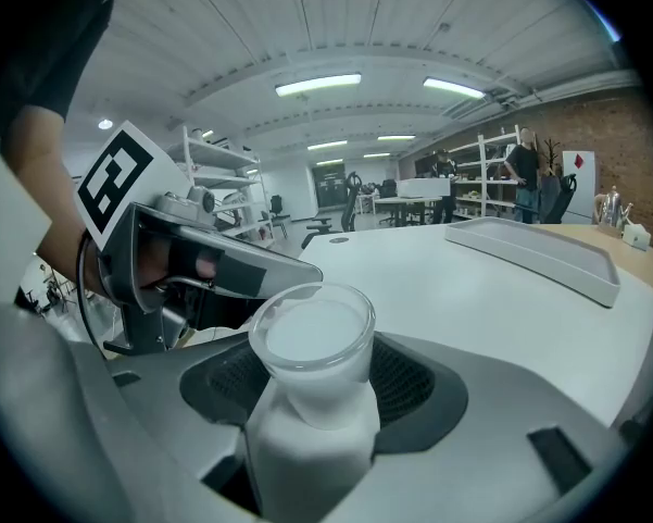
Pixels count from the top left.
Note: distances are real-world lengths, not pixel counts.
distance from pixel (308, 145) to pixel (403, 158) is roughly 3.69 metres
Between pixel (471, 253) and pixel (260, 119), the one lying at greater depth is pixel (260, 119).
The distance between the lens and pixel (403, 158) is 5.39 metres.
Straight-line distance, pixel (265, 164) to pixel (419, 203): 6.00 metres.
The range from the camera to pixel (396, 304) is 0.20 metres.
Relative to the camera, pixel (419, 203) sits at a depth of 2.18 metres.
Pixel (471, 253) lies at a distance from pixel (260, 119) of about 4.31 metres.
As for pixel (265, 164) and pixel (308, 145), the farther away is pixel (265, 164).
